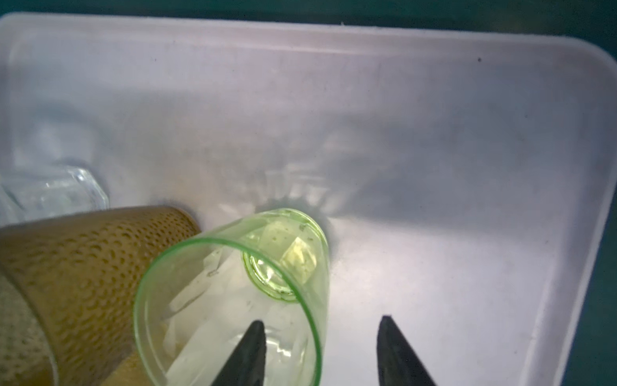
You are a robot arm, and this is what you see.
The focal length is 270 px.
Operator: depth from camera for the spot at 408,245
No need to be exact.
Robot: approx. 153 millimeters
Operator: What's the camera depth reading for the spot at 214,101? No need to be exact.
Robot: approx. 165 millimeters
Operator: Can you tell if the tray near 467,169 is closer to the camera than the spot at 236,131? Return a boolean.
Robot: true
